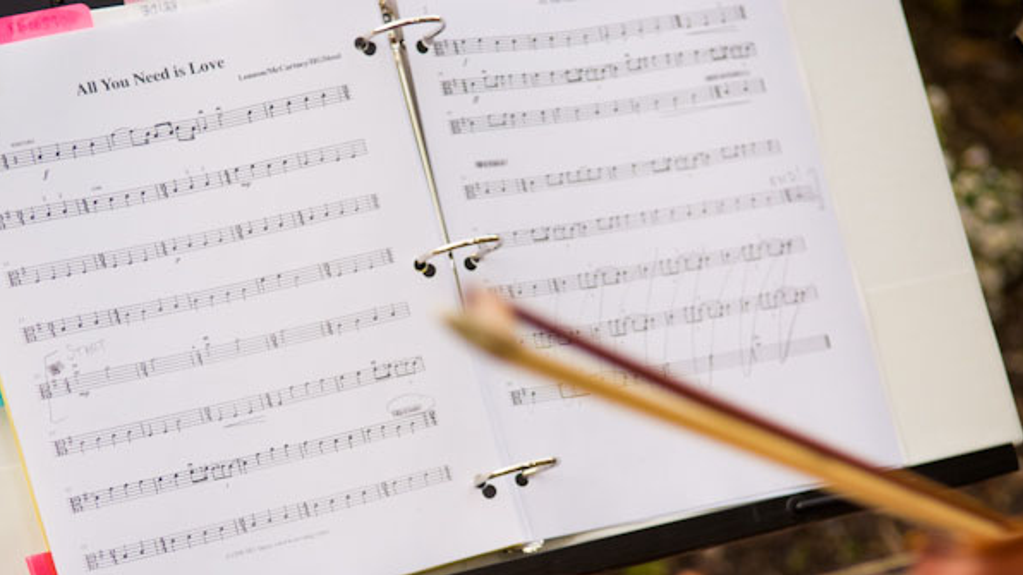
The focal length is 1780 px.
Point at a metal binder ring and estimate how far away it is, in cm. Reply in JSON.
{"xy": [399, 24], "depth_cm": 90.2}
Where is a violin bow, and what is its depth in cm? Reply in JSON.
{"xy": [725, 421], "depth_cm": 67.3}
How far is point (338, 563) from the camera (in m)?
0.916
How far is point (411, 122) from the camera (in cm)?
91.7
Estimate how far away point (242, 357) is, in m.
0.909
